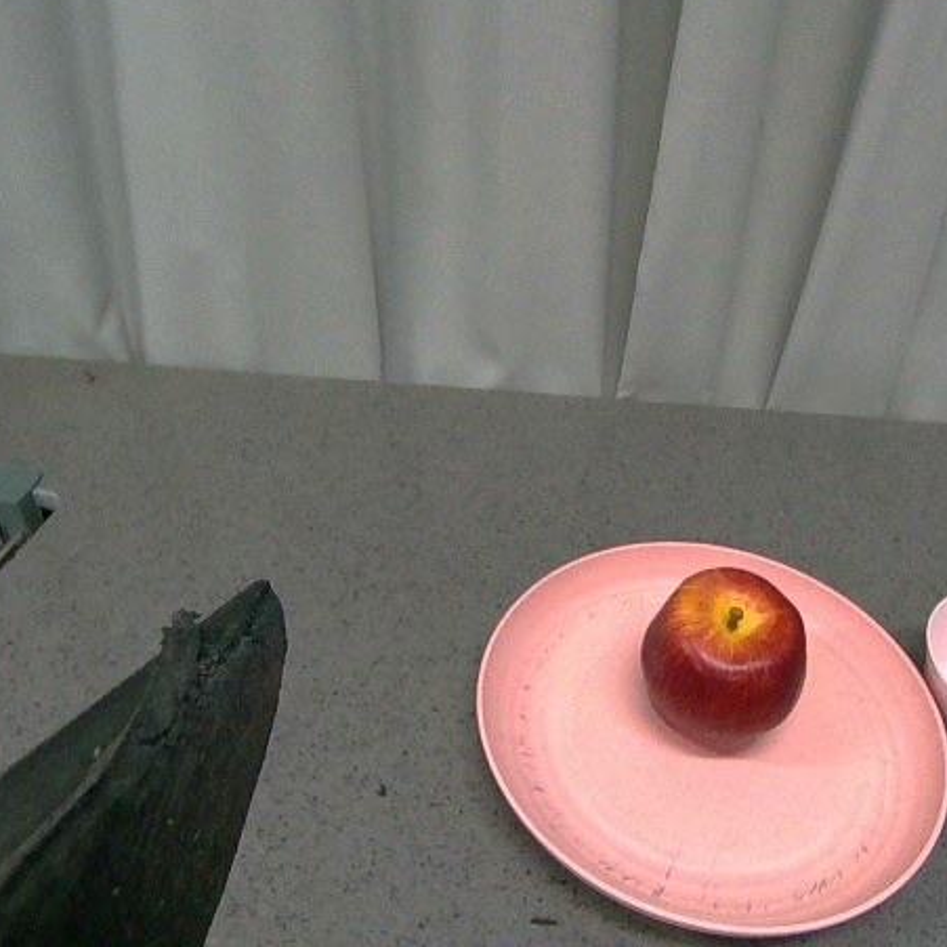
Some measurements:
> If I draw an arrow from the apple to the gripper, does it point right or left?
Left.
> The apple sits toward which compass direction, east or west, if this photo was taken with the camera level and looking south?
West.
